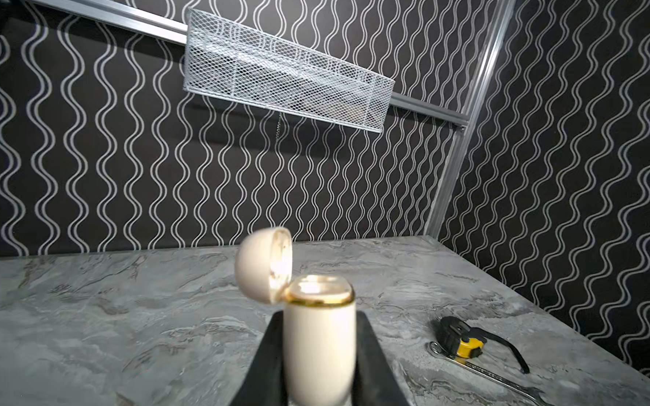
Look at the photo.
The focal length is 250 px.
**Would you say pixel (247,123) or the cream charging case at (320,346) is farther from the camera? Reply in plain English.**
Ranking pixel (247,123) and the cream charging case at (320,346) by depth, the farther comes out as pixel (247,123).

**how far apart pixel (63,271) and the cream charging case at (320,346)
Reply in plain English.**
The cream charging case at (320,346) lies at a distance from pixel (63,271) of about 0.547 m.

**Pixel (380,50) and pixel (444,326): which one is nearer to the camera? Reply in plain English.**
Between pixel (380,50) and pixel (444,326), the lens is nearest to pixel (444,326).

